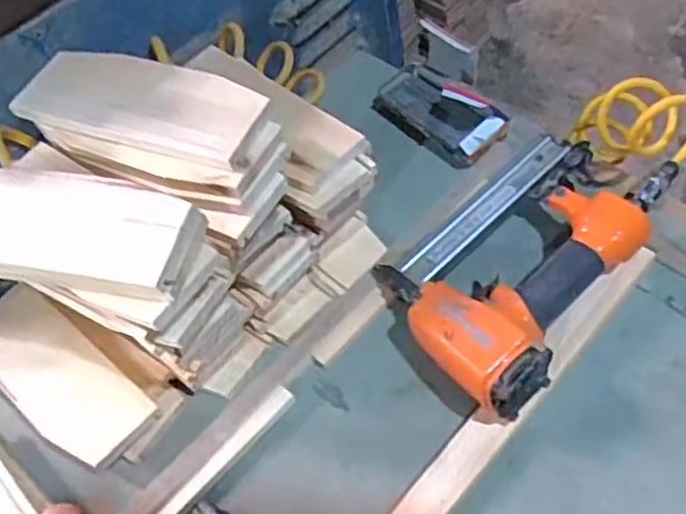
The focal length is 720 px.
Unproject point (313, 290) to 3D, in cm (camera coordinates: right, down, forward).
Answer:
(-2.4, 2.9, 62.6)

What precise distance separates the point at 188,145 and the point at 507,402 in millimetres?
281

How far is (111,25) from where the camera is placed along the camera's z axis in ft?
2.09

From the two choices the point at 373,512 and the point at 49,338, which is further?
the point at 49,338

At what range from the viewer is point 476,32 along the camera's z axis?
55.05 inches

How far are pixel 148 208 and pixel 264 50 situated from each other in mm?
330

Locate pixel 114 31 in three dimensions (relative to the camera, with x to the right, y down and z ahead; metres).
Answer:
(-0.192, -0.193, 0.642)

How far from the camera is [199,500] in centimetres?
55.0

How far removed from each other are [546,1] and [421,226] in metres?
1.01

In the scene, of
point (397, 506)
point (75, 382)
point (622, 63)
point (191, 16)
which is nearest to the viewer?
point (397, 506)

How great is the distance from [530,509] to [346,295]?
229 mm

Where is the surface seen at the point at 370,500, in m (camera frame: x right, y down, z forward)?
(0.022, 0.180, 0.533)

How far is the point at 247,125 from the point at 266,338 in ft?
0.65

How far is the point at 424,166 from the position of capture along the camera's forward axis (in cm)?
70.4

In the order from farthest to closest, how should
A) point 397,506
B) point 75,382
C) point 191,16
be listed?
point 191,16 > point 75,382 > point 397,506

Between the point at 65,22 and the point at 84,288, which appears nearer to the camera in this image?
the point at 84,288

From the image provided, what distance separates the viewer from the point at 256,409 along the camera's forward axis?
573mm

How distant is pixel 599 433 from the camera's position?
52.7 cm

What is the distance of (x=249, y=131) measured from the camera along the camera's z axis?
49.8 centimetres

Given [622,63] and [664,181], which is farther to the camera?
[622,63]

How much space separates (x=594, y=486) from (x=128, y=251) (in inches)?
14.18

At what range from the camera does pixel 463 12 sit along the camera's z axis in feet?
4.46

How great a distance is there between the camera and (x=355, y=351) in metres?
0.61
